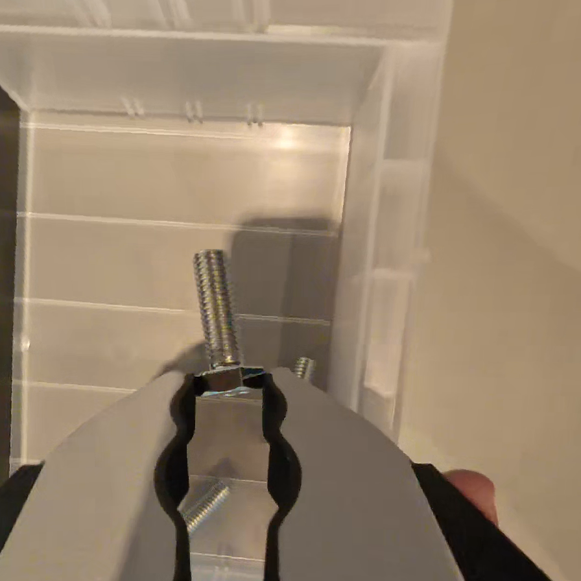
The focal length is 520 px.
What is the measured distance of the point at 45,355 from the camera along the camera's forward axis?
21.2cm

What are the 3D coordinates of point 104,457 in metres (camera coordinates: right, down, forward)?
(-0.034, 0.031, 0.088)

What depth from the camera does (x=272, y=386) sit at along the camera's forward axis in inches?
4.60

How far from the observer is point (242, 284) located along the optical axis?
0.219 metres

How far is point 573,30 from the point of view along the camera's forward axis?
234 mm

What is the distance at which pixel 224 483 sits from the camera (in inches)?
8.21

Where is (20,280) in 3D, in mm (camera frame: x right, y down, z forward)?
(-115, -2, 216)

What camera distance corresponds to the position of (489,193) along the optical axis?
0.227 metres

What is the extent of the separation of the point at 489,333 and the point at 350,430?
13.7 centimetres

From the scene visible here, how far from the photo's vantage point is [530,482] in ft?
0.700

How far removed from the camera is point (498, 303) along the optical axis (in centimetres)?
22.2

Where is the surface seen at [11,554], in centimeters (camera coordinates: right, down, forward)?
(-4.1, 3.8, 6.5)

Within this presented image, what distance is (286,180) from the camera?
225 mm
